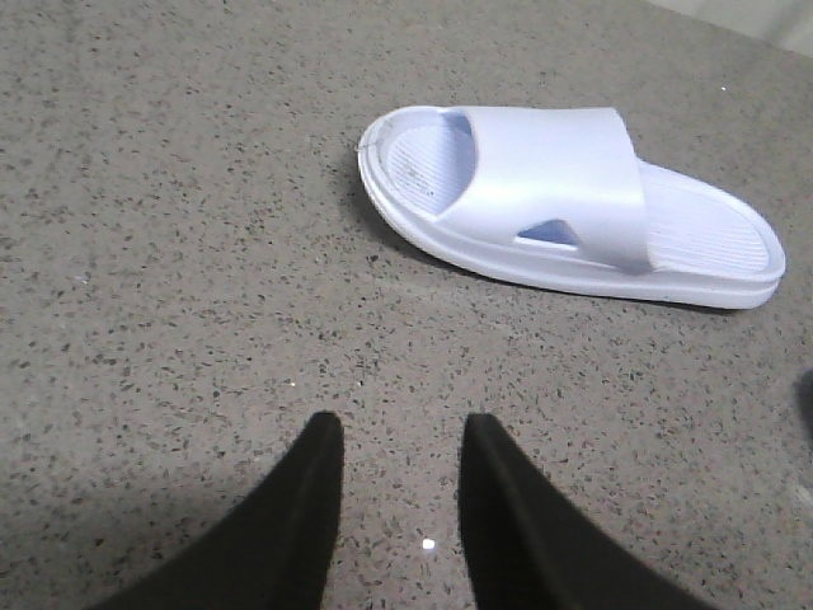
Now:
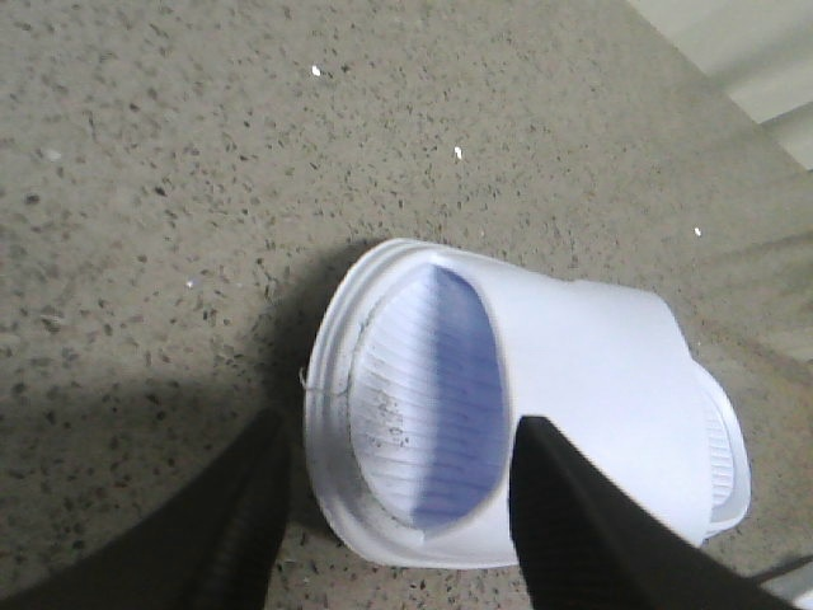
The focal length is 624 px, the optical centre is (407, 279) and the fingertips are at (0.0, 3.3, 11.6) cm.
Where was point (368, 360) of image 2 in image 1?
[398, 150]
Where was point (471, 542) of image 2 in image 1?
[467, 219]
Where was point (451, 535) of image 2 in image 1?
[450, 210]
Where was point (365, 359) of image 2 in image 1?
[395, 148]
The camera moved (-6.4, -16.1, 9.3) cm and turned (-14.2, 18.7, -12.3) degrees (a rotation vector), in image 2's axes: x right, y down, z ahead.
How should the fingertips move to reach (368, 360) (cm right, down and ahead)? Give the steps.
In image 1: (398, 150)
Lens distortion: small
Without the rotation = (398, 150) rotated by (14.2, -18.7, 12.3) degrees = (227, -59)
Shift in y = -59 − 360 = -419 px
Pixels from centre = -59 − 279 = -338 px
Depth = (focal length × move down − pixels from centre × move ahead) ÷ shift = (624 × (-16.1) − (-338) × 9.3) ÷ (-419) = (-10046.4 − (-3143.4)) ÷ (-419) = -6903 ÷ (-419) = 16.5 cm
Right of the camera = (x − centre x) × depth ÷ focal length = (368 − 407) × 16.5 ÷ 624 = -1.0 cm
Down from the camera = (y − centre y) × depth ÷ focal length = (360 − 279) × 16.5 ÷ 624 = 2.1 cm
From the fingertips = (right, down, depth) − fingertips = (-1.0, 2.1, 16.5) − (0.0, 3.3, 11.6) = (-1.0, -1.2, 4.9) cm
Is that point where the fingertips would close? no
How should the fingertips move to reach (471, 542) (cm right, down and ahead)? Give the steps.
In image 1: (467, 219)
Lens distortion: small
Without the rotation = (467, 219) rotated by (14.2, -18.7, 12.3) degrees = (289, 45)
Shift in y = 45 − 542 = -497 px
Pixels from centre = 45 − 279 = -234 px
Depth = (focal length × move down − pixels from centre × move ahead) ÷ shift = (624 × (-16.1) − (-234) × 9.3) ÷ (-497) = (-10046.4 − (-2176.2)) ÷ (-497) = -7870.2 ÷ (-497) = 15.8 cm
Right of the camera = (x − centre x) × depth ÷ focal length = (471 − 407) × 15.8 ÷ 624 = 1.6 cm
Down from the camera = (y − centre y) × depth ÷ focal length = (542 − 279) × 15.8 ÷ 624 = 6.7 cm
From the fingertips = (right, down, depth) − fingertips = (1.6, 6.7, 15.8) − (0.0, 3.3, 11.6) = (1.6, 3.4, 4.2) cm
Is that point where the fingertips would close? no
